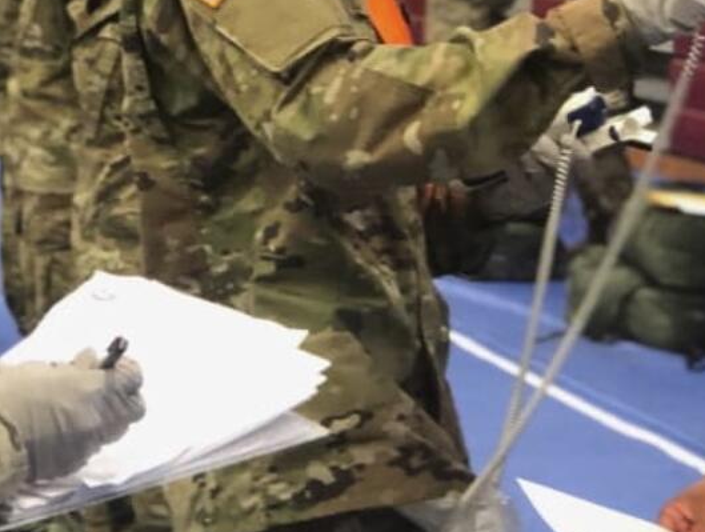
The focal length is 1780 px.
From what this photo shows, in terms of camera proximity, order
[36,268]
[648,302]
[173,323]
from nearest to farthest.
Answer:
[173,323], [36,268], [648,302]

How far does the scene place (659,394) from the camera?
6.10m

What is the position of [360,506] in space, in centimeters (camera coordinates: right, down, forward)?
(1, 27, 205)

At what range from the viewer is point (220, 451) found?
66.6 inches

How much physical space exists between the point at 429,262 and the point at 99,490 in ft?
2.61

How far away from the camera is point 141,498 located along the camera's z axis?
3836 mm

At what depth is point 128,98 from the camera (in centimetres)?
216

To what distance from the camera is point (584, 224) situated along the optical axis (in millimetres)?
7934

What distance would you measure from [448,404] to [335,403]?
20cm

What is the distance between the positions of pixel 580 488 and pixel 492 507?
3.10 metres

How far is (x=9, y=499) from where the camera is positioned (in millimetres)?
1537

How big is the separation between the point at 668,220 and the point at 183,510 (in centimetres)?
466

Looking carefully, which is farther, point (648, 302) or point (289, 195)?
point (648, 302)

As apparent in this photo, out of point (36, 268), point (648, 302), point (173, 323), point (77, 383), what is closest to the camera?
point (77, 383)

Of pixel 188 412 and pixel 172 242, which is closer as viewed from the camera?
pixel 188 412

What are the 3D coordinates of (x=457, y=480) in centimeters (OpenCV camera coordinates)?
(12, 25, 210)

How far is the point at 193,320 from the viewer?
73.9 inches

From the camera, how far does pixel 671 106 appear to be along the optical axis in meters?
2.06

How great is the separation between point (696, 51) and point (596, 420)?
12.7 ft

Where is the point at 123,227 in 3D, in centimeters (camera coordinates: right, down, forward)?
(-51, -9, 401)

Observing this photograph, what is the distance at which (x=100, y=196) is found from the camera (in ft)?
13.4

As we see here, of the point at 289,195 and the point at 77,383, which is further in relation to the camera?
the point at 289,195

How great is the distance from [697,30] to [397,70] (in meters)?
0.34
